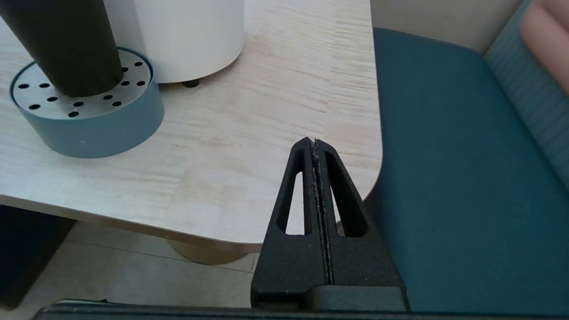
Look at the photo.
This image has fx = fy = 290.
Q: Does the camera see the tray at column 89, row 120 from a shorter distance than pixel column 229, row 67? Yes or no?
A: yes
Q: Using depth, how far is the tray at column 89, row 120 from pixel column 464, row 100? Answer in mm. Tell me briefly.
A: About 1058 millimeters apart.
Q: Tell me if the cup at column 66, row 45 is nearer to the camera than 120 millimeters. Yes or no?
A: no
